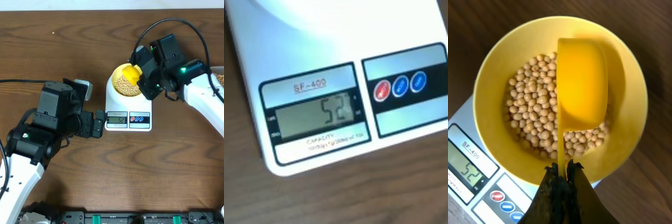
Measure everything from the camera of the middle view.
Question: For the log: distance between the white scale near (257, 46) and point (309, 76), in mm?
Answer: Approximately 39 mm

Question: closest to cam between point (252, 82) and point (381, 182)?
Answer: Point (252, 82)

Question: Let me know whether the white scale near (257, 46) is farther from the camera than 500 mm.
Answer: No

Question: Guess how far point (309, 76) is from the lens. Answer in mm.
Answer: Approximately 269 mm

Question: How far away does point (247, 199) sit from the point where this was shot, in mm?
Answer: Approximately 267 mm

